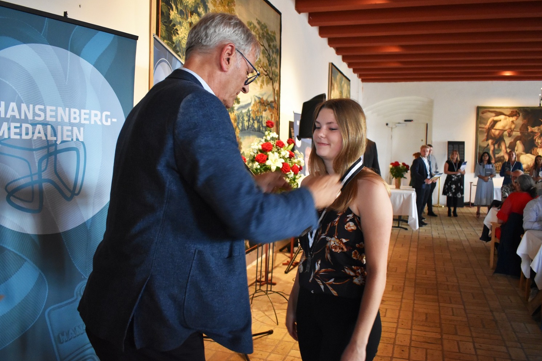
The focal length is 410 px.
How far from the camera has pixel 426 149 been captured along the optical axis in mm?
10040

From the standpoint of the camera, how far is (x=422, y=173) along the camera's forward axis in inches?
386

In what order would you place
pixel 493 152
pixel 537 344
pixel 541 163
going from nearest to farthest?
pixel 537 344 → pixel 541 163 → pixel 493 152

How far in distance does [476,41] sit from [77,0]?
837 centimetres

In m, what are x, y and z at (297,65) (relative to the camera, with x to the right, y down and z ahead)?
(0.46, -2.01, 7.19)

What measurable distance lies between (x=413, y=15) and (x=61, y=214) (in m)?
6.98

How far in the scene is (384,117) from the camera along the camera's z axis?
15445 mm

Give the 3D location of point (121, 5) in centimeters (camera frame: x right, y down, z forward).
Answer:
(-104, -122, 285)

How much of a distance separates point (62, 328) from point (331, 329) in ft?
4.65

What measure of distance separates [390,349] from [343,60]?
9.15 metres

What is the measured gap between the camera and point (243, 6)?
4838 mm

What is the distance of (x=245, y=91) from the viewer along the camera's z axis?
55.5 inches

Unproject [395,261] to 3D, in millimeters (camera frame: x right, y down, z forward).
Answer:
(1871, 1220, 6239)

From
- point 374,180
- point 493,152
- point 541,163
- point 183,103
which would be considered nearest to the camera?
point 183,103

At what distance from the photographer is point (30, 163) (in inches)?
74.3

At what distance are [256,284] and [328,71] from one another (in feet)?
21.0

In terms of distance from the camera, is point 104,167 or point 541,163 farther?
point 541,163

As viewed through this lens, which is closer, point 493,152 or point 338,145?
point 338,145

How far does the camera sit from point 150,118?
104 cm

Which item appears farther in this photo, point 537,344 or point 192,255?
point 537,344

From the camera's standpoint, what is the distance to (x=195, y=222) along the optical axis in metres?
1.04

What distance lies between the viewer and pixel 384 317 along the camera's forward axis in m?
4.09

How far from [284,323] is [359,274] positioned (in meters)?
2.53
